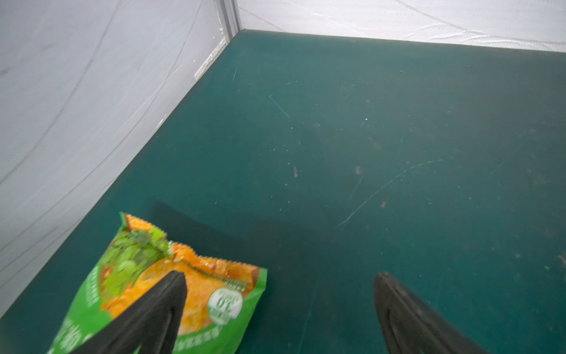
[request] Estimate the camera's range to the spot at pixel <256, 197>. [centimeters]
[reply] It's 19.4 centimeters away.
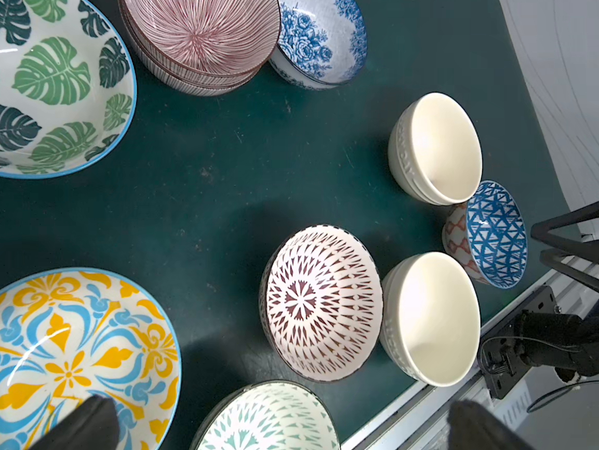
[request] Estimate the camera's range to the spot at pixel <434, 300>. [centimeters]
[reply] It's 37.2 centimeters away.
